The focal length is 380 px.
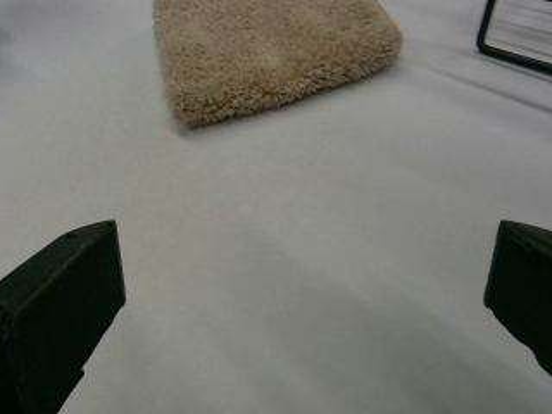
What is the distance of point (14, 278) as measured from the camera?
66 millimetres

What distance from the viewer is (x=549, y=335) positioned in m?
0.074

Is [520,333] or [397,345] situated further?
[397,345]

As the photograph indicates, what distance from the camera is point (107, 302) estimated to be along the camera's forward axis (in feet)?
0.282

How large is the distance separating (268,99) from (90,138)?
10.3 centimetres

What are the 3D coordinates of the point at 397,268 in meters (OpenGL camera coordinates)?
(0.045, -0.023, -0.139)

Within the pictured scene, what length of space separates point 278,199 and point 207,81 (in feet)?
0.256

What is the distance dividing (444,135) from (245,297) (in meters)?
0.115

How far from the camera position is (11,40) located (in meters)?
0.295

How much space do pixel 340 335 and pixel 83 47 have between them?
0.887 feet

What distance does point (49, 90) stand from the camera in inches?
9.63

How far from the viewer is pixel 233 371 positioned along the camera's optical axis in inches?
4.97

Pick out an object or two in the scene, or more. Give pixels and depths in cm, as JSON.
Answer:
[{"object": "towel", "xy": [269, 52], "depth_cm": 20.6}]

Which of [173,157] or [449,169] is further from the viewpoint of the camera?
[173,157]

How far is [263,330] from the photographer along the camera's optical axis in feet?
0.436

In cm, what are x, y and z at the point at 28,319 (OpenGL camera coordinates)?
(-4.0, -1.8, -5.9)

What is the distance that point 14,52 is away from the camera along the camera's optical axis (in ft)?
0.928

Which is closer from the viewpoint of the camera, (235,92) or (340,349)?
(340,349)
